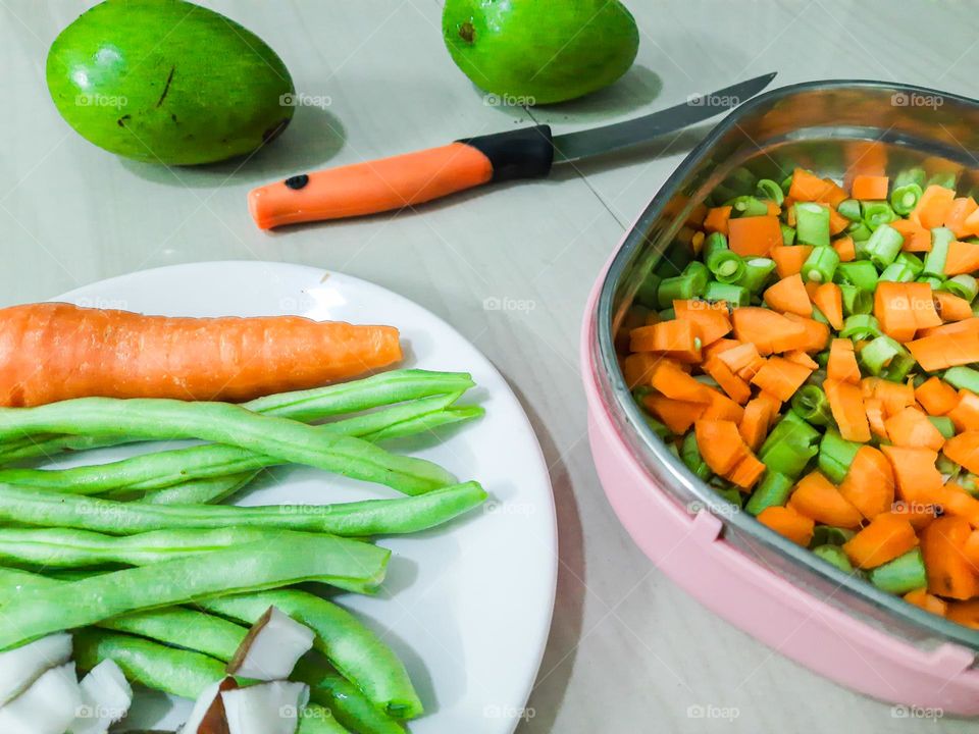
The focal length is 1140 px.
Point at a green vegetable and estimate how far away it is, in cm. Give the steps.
Location: (335, 644)
Edges: (206, 599), (420, 701)
Size in pixels = √((420 - 206)² + (701 - 599)²) = 237 px
Physical size ≈ 6.8 cm
Distance from the camera = focal length × physical size / size in pixels = 1140 × 6.8 / 237 = 32.7 cm
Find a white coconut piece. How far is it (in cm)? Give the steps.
Location: (271, 647)
Edges: (234, 675), (304, 625)
Size in pixels = √((304 - 234)² + (675 - 625)²) = 86 px
Physical size ≈ 2.4 cm
Distance from the camera = focal length × physical size / size in pixels = 1140 × 2.4 / 86 = 31.8 cm
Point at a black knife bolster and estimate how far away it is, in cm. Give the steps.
Location: (517, 152)
Edges: (456, 141), (553, 154)
Size in pixels = √((553 - 456)² + (154 - 141)²) = 98 px
Physical size ≈ 3.9 cm
Distance from the camera = focal length × physical size / size in pixels = 1140 × 3.9 / 98 = 45.4 cm
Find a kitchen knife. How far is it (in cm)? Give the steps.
Location: (468, 163)
Edges: (252, 212), (766, 86)
Size in pixels = √((766 - 252)² + (212 - 86)²) = 529 px
Physical size ≈ 20.9 cm
Distance from the camera = focal length × physical size / size in pixels = 1140 × 20.9 / 529 = 45.0 cm
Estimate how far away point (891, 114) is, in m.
0.406
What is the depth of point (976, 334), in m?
0.368
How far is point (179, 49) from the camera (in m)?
0.422
